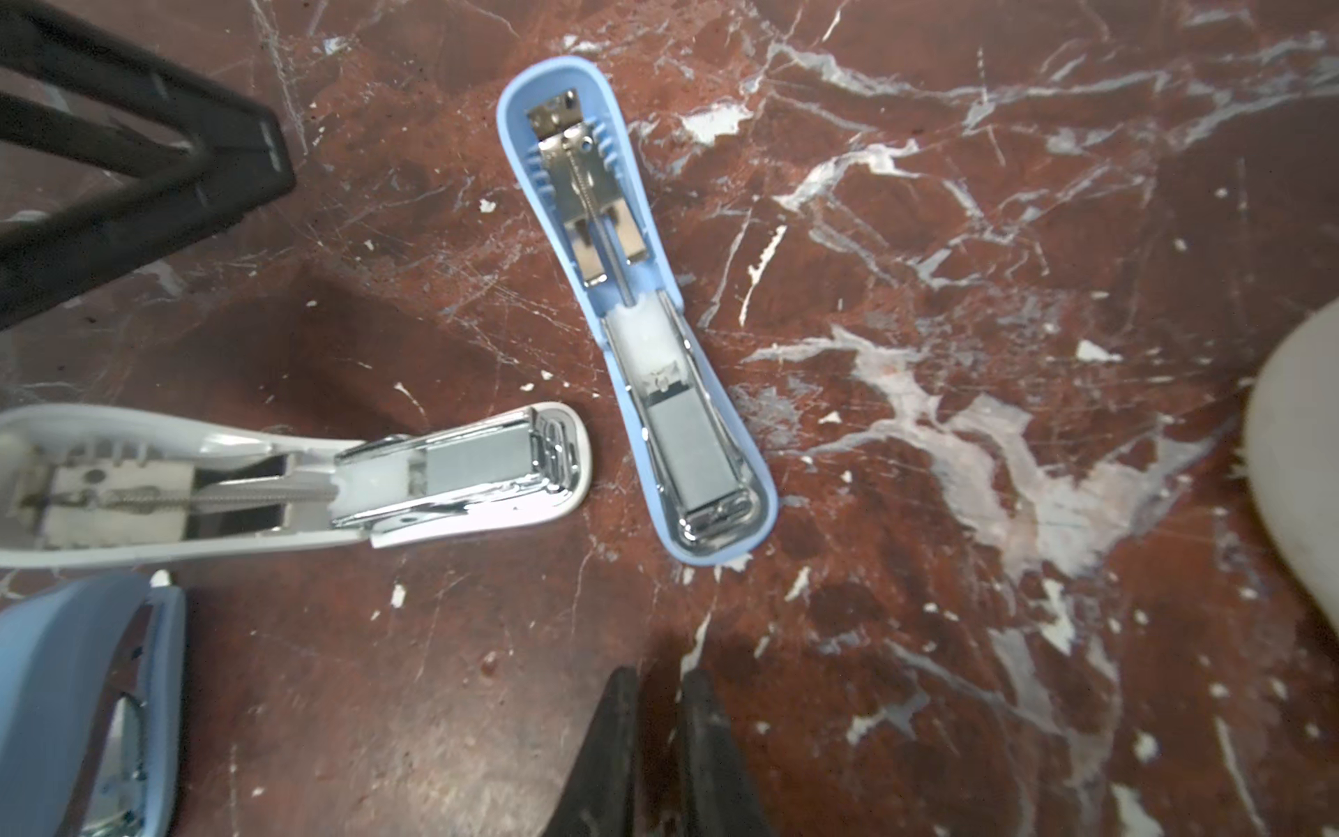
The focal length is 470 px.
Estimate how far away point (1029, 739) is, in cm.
8.9
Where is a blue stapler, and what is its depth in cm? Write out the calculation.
Position in the image: (708, 489)
Edges: (538, 64), (735, 557)
Size in pixels = √((735 − 538)² + (557 − 64)²) = 531 px
Real size ≈ 11.2 cm
Distance = focal length × real size / size in pixels = 470 × 11.2 / 531 = 9.9 cm
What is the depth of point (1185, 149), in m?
0.12
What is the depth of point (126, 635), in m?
0.11
